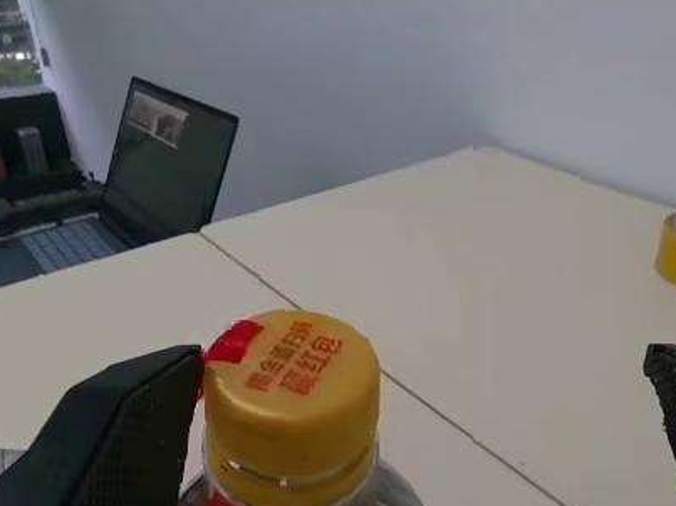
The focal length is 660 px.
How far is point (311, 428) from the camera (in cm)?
9.2
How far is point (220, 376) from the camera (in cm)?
9.8
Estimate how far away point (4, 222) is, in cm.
87.4
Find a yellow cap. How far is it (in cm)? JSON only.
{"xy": [292, 399], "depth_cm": 9.4}
